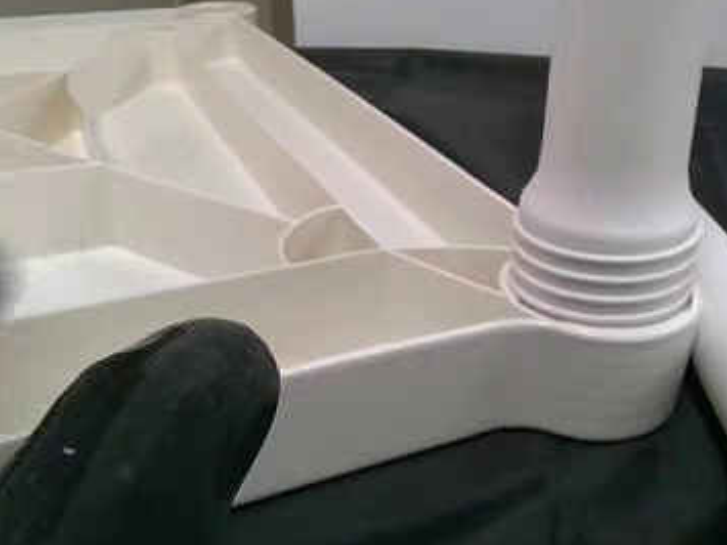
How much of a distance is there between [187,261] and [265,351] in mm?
180

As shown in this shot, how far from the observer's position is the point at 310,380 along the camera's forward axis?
178 millimetres

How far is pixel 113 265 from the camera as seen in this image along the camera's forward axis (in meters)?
0.28

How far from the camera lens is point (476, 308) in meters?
0.21

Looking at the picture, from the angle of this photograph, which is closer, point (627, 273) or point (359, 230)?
point (627, 273)

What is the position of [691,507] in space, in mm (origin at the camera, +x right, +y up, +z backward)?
(72, -51, -176)

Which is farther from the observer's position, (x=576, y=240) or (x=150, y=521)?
(x=576, y=240)

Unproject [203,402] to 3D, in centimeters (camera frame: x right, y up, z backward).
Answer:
(-1.5, -1.2, -7.9)

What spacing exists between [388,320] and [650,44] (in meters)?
0.10

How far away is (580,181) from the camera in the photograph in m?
0.18

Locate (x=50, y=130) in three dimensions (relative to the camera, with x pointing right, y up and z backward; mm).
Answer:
(-146, 67, -402)

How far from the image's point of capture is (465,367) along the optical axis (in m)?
0.19

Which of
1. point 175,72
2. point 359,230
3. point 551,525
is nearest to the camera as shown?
point 551,525

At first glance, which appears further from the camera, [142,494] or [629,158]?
[629,158]

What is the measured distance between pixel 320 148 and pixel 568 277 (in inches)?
7.62

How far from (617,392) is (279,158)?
0.19 meters

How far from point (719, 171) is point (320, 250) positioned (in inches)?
8.14

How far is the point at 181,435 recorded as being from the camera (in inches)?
2.91

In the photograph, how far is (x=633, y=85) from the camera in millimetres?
170

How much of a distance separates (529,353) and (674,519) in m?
0.05

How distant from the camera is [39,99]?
0.41 m

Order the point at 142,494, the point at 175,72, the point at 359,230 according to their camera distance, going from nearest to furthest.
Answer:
1. the point at 142,494
2. the point at 359,230
3. the point at 175,72

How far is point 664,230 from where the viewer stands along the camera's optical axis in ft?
0.61
